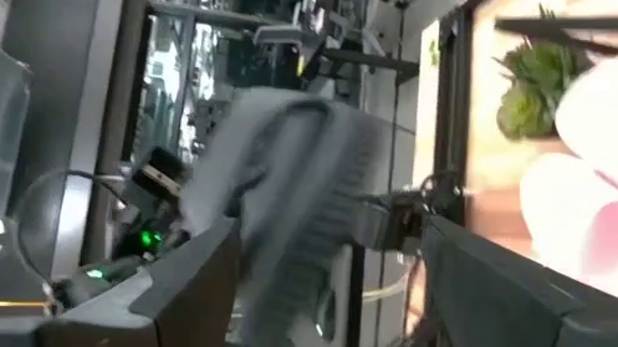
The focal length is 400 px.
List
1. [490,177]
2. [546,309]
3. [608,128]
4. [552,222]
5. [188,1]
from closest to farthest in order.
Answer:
[546,309]
[608,128]
[552,222]
[490,177]
[188,1]

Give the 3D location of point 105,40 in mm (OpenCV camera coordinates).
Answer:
(-1836, -1198, 3514)

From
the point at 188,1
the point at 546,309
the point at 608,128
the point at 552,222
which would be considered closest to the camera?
the point at 546,309

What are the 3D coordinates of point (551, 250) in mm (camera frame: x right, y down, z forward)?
(207, 66, 347)

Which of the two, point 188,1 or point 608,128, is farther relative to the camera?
point 188,1

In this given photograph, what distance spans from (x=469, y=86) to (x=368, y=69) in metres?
3.29

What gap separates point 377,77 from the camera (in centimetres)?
359.9

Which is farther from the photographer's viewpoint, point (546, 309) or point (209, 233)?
point (209, 233)

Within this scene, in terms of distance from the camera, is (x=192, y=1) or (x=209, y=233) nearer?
(x=209, y=233)

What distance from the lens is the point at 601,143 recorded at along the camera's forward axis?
30.8 cm

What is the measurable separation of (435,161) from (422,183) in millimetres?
50

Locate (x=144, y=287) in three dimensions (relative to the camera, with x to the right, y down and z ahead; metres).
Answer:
(-0.027, 0.019, 0.066)

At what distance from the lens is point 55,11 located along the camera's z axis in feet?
11.29

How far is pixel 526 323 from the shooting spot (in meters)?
0.07

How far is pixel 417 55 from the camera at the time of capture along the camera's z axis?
295.6 cm

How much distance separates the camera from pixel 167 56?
3.80 meters

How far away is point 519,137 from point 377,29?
3344 millimetres

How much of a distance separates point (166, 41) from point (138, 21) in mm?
293

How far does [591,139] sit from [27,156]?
3890 millimetres

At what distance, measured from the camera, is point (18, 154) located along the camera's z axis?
313.2 centimetres

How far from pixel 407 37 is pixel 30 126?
319.9 centimetres

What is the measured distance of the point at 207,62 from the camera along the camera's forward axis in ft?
12.78

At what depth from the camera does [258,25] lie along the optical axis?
3.99 m
